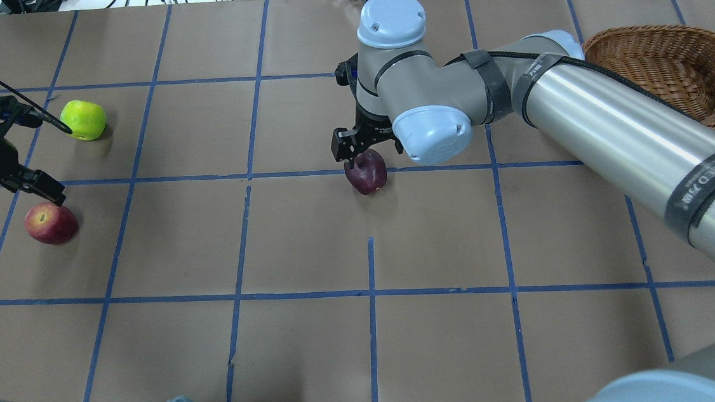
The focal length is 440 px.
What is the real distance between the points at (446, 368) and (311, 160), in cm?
45.8
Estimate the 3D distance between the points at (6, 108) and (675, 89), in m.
1.20
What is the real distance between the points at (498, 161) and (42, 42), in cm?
110.9
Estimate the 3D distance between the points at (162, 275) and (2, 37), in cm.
78.6
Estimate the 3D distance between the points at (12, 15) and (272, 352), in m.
1.08
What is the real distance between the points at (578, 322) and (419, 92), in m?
0.53
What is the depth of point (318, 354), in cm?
74.6
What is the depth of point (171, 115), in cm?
96.6
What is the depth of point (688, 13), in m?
1.00
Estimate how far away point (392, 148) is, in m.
0.90
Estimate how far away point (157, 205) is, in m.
0.88
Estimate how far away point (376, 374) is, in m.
0.73
